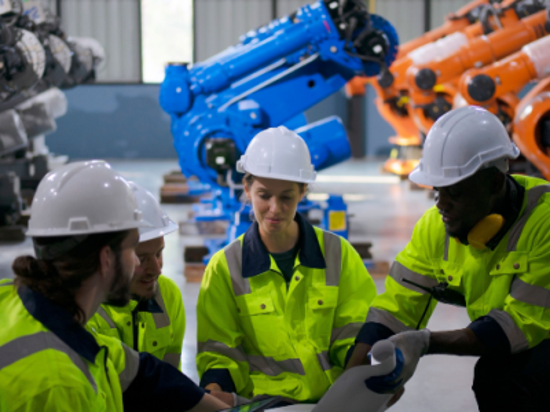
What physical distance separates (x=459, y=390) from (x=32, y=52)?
5360 mm

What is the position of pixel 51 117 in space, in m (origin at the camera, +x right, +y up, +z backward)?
(-2.93, 1.16, -10.01)

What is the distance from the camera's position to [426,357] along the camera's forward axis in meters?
3.97

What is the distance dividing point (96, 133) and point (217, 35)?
326 centimetres

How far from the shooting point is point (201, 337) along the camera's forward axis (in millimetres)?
2507

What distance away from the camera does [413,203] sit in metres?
9.33

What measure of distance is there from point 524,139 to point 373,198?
12.7 feet

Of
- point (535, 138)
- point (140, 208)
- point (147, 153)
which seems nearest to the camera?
point (140, 208)

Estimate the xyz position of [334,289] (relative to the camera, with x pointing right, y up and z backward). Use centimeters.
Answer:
(20, -28, -256)

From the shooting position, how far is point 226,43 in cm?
1608

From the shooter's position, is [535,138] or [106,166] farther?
[535,138]

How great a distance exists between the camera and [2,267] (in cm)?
613

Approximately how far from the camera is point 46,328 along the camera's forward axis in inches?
57.5

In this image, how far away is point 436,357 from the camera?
3953 millimetres

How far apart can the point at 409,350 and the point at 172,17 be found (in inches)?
592

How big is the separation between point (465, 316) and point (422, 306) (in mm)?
2213

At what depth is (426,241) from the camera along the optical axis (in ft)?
8.29

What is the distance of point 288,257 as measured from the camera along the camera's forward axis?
8.53 ft

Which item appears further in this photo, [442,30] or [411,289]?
[442,30]

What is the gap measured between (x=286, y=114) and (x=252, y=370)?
3904 mm

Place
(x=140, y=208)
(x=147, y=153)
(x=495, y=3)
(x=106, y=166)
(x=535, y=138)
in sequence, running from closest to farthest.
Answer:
1. (x=106, y=166)
2. (x=140, y=208)
3. (x=535, y=138)
4. (x=495, y=3)
5. (x=147, y=153)

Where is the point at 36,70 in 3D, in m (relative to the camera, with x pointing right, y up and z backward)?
(-2.26, 1.28, -7.25)
